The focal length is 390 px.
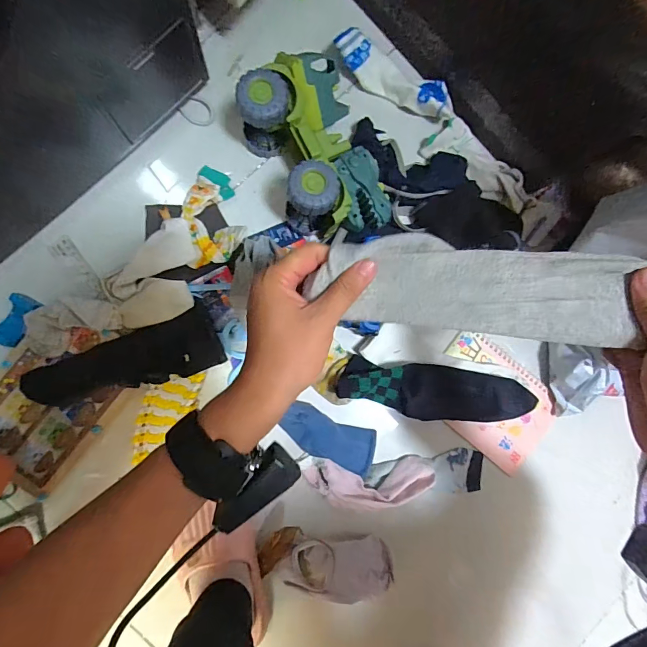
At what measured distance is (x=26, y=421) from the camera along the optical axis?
48.2cm

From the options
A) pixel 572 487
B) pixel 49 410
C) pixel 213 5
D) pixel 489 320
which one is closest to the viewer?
pixel 489 320

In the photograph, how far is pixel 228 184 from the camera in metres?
0.535

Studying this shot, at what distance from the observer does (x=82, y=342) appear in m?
0.492

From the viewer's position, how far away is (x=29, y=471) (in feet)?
1.569

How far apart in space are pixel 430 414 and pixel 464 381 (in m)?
0.072

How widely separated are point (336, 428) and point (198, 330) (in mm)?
221

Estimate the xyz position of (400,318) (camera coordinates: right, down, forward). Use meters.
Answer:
(0.058, -0.004, 0.297)

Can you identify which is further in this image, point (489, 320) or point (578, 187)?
point (578, 187)

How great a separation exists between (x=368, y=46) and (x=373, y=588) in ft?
2.353

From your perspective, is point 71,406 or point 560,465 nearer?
point 71,406

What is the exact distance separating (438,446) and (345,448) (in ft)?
0.445

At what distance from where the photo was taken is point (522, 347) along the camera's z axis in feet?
2.198

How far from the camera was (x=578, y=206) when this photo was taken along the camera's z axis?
555 millimetres

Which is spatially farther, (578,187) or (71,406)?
(578,187)

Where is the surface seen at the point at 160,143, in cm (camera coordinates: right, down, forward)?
(-21.6, -23.9, 52.0)

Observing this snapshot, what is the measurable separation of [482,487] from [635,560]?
397mm

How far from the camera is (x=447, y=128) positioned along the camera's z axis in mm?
565

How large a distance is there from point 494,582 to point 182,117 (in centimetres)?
80.1

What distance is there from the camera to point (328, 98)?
19.15 inches

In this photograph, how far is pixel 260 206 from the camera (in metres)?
0.538

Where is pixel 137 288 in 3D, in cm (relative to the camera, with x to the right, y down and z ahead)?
(-23.4, -4.5, 49.3)

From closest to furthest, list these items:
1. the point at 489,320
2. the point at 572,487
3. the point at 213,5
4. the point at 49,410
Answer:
the point at 489,320 < the point at 49,410 < the point at 213,5 < the point at 572,487
